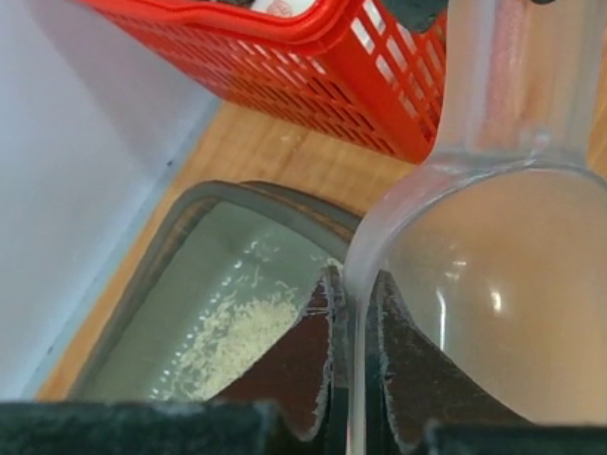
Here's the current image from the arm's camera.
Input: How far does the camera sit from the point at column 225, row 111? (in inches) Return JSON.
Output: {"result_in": 27.1}
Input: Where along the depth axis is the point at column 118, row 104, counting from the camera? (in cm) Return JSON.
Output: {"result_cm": 64.4}
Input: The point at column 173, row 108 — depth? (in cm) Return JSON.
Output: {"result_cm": 69.0}
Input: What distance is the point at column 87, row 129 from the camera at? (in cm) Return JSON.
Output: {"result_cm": 62.9}
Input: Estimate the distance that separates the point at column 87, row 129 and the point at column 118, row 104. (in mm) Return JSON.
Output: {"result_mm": 40}
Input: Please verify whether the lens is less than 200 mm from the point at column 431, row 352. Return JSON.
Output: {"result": true}
